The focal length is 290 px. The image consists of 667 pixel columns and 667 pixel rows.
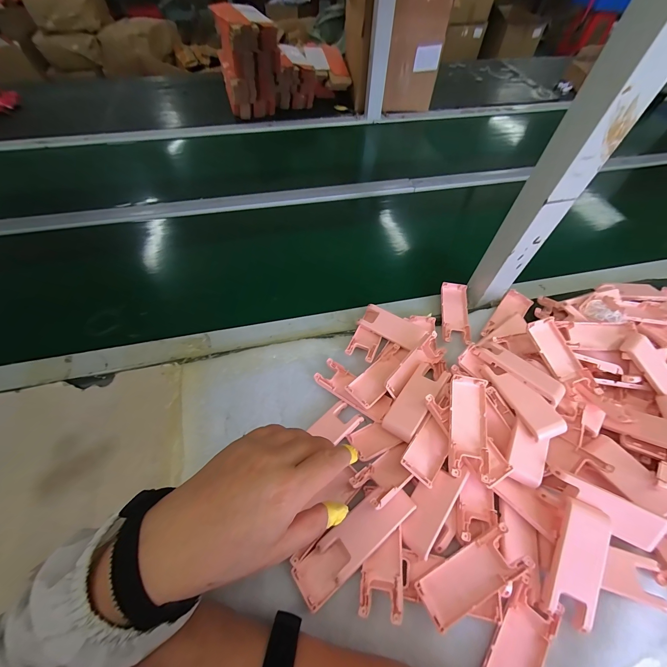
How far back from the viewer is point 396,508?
0.949 feet

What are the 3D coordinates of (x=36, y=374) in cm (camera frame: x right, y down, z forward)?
(-39.3, 5.4, 38.5)

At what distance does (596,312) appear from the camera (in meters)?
0.399

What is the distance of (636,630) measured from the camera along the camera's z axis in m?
0.259

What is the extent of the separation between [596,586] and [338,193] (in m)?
0.707

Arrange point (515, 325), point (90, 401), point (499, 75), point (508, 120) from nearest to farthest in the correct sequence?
point (90, 401)
point (515, 325)
point (508, 120)
point (499, 75)

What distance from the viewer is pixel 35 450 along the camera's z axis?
0.341m

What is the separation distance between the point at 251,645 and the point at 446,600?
0.172 metres

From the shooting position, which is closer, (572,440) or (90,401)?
(572,440)

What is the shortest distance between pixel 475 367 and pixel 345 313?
0.196 m

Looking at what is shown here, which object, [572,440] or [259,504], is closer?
[259,504]

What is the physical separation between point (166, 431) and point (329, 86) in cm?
98.4

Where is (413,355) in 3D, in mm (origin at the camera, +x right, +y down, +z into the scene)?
(102, 28, 371)

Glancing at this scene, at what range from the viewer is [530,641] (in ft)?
0.843

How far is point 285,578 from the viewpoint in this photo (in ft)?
0.908

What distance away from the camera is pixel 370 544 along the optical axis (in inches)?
10.83

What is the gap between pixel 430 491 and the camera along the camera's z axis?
0.305 metres

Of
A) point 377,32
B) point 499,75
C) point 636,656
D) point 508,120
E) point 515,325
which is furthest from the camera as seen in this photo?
point 499,75

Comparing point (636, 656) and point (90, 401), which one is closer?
point (636, 656)

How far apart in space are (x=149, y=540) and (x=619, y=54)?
47.3 cm

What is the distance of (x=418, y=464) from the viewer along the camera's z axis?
30.8 cm

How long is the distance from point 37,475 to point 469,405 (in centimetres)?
49.5

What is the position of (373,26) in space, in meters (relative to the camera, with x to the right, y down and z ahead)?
(0.095, -0.729, 0.689)
